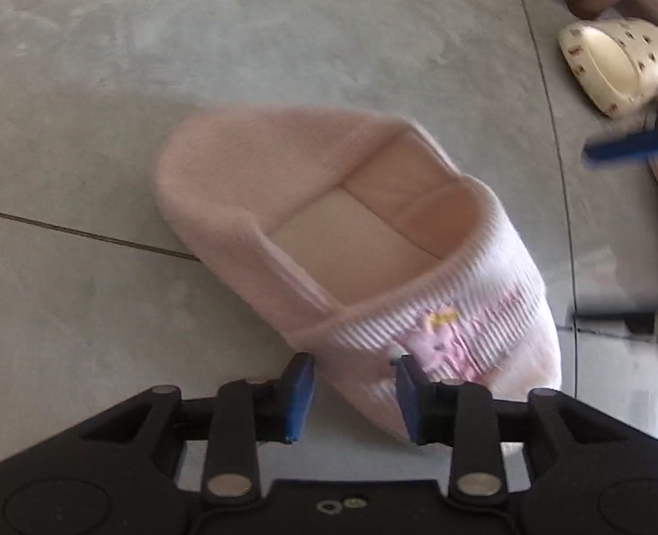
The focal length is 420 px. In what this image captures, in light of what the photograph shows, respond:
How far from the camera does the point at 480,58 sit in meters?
0.289

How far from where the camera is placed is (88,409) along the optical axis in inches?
6.05

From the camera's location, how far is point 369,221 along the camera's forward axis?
0.684 ft

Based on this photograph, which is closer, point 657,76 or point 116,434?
point 116,434

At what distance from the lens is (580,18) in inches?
15.29

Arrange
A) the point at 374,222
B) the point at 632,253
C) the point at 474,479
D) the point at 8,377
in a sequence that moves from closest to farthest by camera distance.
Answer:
the point at 474,479
the point at 8,377
the point at 374,222
the point at 632,253

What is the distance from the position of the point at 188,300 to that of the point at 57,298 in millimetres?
63

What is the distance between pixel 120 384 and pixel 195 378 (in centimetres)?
3.4

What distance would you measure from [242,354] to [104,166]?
0.114m

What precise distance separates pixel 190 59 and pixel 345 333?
0.181 meters

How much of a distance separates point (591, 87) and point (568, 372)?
0.851ft

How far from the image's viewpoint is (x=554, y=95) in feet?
1.011

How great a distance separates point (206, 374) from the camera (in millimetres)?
173

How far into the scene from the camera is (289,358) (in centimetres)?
18.4

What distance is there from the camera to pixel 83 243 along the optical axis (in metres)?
0.172

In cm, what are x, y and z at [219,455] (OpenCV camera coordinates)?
(-2.0, 3.3, 6.9)

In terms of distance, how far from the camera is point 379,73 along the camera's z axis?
0.826ft

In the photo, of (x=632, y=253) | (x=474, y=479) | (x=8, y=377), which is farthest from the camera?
(x=632, y=253)

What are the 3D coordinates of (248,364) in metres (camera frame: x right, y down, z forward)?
(-0.035, 0.042, 0.179)

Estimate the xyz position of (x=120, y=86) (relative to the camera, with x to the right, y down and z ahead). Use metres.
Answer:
(-0.117, -0.098, 0.197)

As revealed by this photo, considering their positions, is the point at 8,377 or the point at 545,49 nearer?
the point at 8,377

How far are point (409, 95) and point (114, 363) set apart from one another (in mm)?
227
